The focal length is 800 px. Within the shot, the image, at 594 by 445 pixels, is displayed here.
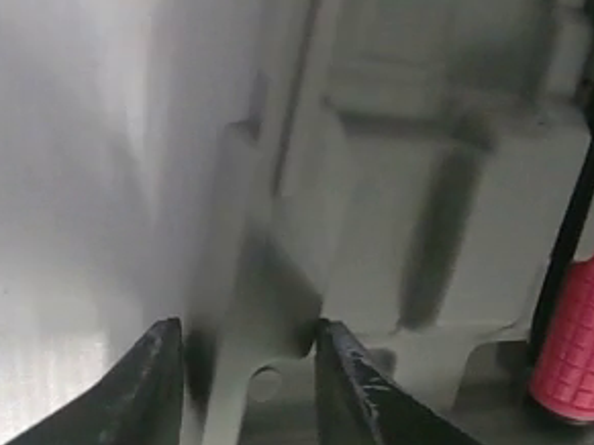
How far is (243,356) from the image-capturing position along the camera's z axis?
141 mm

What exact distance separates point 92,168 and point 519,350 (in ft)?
0.38

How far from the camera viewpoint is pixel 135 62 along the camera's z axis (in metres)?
0.13

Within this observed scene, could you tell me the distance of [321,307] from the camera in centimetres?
14.9

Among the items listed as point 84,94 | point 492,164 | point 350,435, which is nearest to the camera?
point 350,435

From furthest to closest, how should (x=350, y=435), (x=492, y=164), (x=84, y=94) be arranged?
(x=492, y=164)
(x=84, y=94)
(x=350, y=435)

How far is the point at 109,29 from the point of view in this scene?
0.13 m

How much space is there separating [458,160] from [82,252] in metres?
0.07

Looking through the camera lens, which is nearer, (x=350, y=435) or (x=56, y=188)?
(x=350, y=435)

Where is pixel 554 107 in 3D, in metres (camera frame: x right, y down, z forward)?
(0.050, -0.023, 0.158)

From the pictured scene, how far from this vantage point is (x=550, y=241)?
170mm

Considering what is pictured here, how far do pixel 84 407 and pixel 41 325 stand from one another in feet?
0.15

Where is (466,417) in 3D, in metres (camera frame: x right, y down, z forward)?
(0.040, 0.046, 0.189)

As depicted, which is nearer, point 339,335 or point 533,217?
point 339,335

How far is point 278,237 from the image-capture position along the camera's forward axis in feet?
0.45

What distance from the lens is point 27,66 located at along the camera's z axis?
122 mm

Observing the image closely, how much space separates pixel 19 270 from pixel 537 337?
12.4 cm

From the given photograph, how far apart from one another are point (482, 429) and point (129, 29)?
126 mm

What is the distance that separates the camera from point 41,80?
0.12 metres

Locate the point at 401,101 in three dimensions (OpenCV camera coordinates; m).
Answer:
(0.018, -0.022, 0.142)

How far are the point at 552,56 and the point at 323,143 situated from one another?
5.3 centimetres

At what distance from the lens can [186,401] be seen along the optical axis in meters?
0.15

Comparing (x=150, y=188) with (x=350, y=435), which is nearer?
(x=350, y=435)
